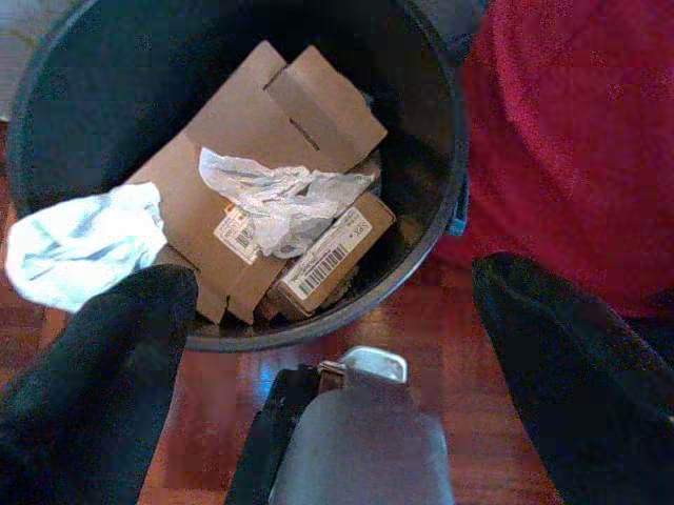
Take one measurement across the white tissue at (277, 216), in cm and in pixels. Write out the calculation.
Actual span ≈ 8.2 cm
Edges: (271, 253), (286, 168)
Span in the image = √((286 − 271)² + (253 − 168)²) = 86 px
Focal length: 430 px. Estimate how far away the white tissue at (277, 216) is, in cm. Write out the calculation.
Depth = focal length × actual span ÷ span in the image = 430 × 8.2 ÷ 86 = 41.0 cm
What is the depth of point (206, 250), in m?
0.39
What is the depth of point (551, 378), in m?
0.07
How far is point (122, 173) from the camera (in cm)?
38.2
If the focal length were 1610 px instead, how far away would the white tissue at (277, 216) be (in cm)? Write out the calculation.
Depth = focal length × actual span ÷ span in the image = 1610 × 8.2 ÷ 86 = 153.5 cm
